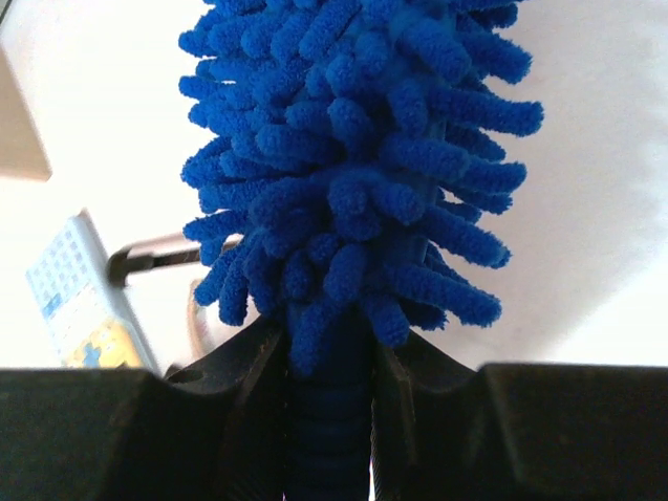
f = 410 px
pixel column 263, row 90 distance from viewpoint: 10.0 cm.
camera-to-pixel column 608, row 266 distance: 17.2 cm.
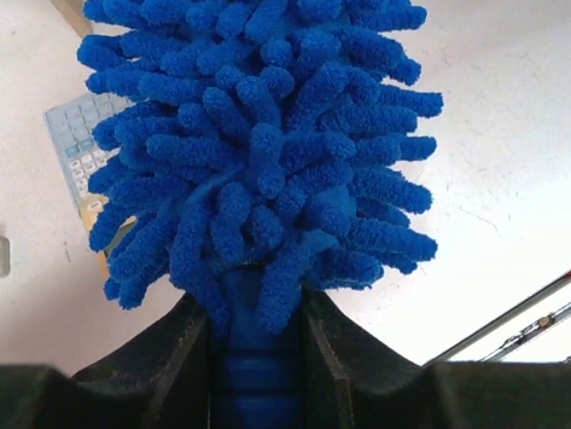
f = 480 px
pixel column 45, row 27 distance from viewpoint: 42.5 cm.
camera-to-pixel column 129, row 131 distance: 12.1 cm.
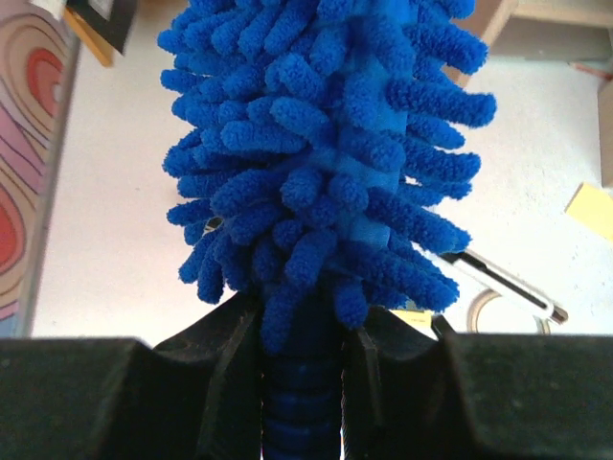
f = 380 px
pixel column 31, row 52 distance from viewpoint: 54.0 cm.
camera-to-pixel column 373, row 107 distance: 8.9 cm.
